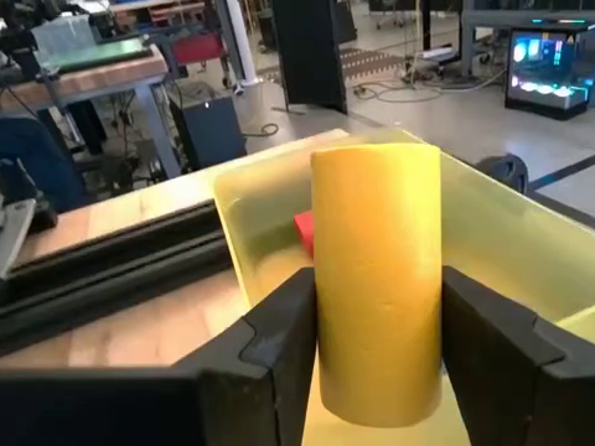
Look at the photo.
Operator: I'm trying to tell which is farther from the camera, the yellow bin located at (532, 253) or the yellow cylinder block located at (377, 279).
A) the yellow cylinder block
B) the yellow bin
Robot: B
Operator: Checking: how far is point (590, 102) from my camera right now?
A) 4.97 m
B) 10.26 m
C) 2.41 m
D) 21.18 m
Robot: C
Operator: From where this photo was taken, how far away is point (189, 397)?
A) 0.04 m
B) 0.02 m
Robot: A
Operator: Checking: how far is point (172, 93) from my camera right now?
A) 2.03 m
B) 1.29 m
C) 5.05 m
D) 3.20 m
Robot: A
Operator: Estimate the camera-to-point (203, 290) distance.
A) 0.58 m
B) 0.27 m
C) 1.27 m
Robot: B
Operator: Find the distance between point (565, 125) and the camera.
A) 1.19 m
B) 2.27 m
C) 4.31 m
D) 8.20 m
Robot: B
